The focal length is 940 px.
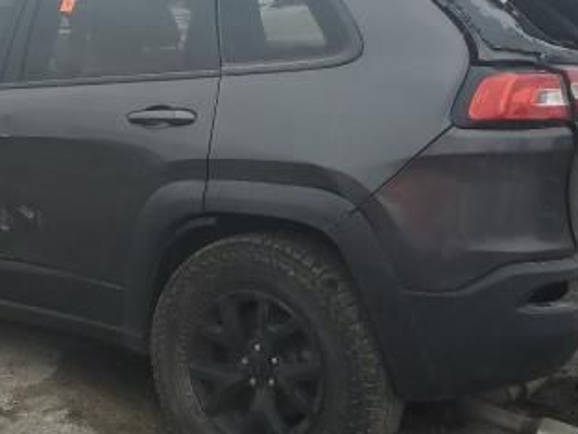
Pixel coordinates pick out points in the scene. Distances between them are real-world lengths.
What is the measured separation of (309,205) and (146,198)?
2.06 feet

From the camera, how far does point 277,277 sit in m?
2.82

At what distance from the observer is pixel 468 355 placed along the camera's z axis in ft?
8.83

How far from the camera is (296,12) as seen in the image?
9.68 ft

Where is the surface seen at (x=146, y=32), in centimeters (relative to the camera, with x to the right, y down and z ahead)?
(-50, -64, 324)

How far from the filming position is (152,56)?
3195 mm

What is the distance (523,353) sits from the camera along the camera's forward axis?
8.80ft

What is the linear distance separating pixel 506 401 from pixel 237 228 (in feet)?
3.48

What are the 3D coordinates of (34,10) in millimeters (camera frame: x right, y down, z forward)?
(-974, -792, 3515)

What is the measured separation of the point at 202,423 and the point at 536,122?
1.42 meters

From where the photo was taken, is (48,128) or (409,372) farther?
(48,128)

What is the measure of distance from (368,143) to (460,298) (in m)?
0.50

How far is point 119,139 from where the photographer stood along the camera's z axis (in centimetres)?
313

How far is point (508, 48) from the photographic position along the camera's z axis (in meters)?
2.72

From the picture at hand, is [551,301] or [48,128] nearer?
[551,301]

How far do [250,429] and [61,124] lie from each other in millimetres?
1246

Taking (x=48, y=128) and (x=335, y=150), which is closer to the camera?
(x=335, y=150)

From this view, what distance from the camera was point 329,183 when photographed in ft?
8.90

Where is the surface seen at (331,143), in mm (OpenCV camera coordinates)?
(120, -213, 2720)

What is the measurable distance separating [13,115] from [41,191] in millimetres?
316

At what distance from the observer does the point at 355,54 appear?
2778 millimetres
